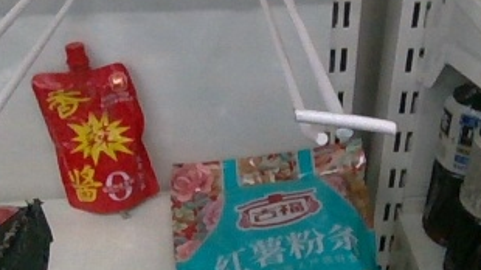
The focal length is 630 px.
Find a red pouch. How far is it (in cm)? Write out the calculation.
Position in the image: (92, 110)
Edge pixels: (52, 141), (141, 113)
Size in pixels = √((141 - 52)² + (141 - 113)²) = 93 px
Physical size ≈ 9.0 cm
Depth = focal length × physical size / size in pixels = 630 × 9.0 / 93 = 61.0 cm
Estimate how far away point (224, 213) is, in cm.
59.4
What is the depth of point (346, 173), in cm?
63.0
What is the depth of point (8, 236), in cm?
8.8
